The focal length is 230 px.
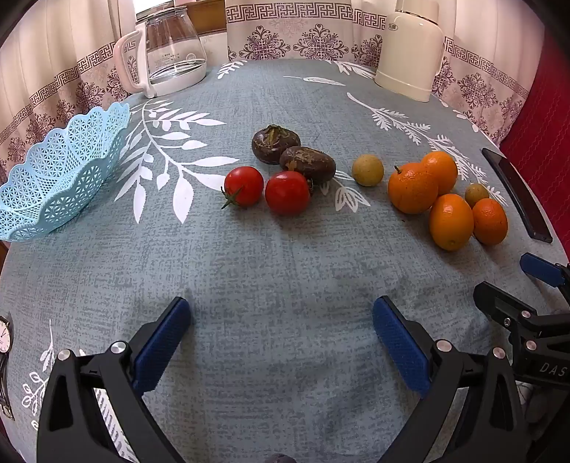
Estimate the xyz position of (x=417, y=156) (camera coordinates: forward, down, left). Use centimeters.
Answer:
(20.1, -7.9, -14.0)

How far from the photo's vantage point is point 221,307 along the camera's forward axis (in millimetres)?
109

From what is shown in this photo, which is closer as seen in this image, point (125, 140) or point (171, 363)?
point (171, 363)

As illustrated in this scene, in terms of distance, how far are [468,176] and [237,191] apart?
24.8 cm

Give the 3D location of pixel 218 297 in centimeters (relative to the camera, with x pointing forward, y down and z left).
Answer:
(11.3, 3.5, 3.5)

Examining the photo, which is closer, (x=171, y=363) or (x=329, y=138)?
(x=171, y=363)

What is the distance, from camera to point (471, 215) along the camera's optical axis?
0.383ft

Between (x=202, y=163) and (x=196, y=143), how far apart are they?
0.040 m

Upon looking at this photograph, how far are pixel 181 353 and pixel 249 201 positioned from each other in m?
0.102

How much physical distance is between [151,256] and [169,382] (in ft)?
0.261

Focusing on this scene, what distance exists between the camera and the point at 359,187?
0.169m

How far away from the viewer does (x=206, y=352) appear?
0.310 feet

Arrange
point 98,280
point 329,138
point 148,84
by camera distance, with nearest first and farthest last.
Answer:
point 98,280 → point 329,138 → point 148,84

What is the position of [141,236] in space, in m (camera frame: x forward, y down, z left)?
(0.137, 0.003, 0.102)

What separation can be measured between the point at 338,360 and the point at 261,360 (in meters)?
0.037

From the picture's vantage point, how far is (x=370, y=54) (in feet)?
1.561

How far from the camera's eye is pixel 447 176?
5.89 inches

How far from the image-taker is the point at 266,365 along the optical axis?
9.2 cm

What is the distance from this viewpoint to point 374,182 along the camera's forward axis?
0.161m

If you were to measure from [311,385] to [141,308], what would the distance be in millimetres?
100

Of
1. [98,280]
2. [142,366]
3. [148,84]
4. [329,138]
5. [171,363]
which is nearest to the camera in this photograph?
[142,366]

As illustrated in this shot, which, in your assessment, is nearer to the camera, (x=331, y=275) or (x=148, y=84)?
(x=331, y=275)

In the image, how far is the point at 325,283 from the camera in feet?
0.389
